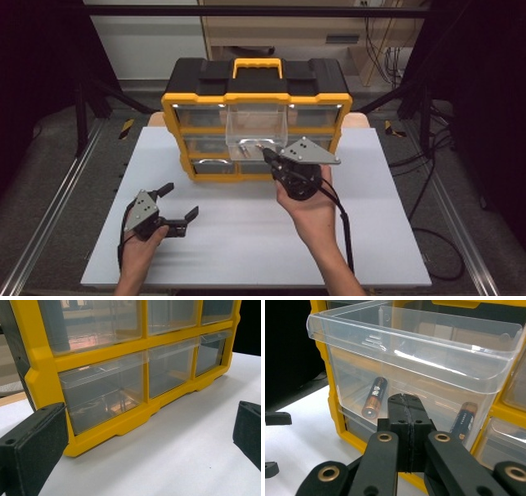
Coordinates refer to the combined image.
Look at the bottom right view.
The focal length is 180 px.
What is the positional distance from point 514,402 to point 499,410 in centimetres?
1.3

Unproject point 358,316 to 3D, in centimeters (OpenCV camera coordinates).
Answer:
(-3.2, -7.0, 14.8)

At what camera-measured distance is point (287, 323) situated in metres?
1.06

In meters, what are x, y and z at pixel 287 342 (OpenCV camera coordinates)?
(-0.696, -0.360, 1.101)

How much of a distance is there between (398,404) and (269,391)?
1337 mm

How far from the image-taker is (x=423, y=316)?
171 millimetres

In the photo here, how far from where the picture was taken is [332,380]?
12.19 inches

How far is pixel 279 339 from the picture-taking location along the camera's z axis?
41.57 inches

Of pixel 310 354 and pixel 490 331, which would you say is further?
pixel 310 354

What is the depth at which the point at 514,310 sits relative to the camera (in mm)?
139

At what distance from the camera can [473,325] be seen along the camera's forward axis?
0.15 m

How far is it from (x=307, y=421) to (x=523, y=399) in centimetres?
44.4

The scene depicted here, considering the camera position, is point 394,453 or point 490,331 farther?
point 490,331

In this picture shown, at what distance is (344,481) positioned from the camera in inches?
2.09

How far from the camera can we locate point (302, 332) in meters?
1.16

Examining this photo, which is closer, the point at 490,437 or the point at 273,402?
the point at 490,437

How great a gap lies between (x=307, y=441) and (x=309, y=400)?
15.9 cm
